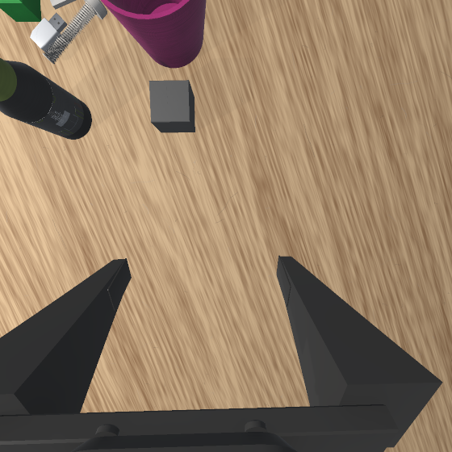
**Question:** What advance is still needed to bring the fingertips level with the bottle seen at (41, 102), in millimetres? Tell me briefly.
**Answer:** 119 mm ahead.

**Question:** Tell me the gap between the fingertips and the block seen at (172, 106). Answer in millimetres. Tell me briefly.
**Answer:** It measures 168 mm.

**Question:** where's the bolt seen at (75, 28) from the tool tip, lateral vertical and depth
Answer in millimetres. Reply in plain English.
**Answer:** Estimate: 132 mm to the left, 135 mm up and 205 mm forward.

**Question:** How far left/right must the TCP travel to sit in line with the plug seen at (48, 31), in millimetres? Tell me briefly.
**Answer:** It's 162 mm to the left.

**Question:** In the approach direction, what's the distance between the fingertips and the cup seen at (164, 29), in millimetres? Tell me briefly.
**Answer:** Looks like 130 mm.

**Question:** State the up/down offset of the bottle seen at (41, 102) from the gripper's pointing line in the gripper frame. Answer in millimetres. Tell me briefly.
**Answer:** Move 73 mm up.

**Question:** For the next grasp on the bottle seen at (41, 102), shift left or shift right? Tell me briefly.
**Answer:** From what I can see, left.

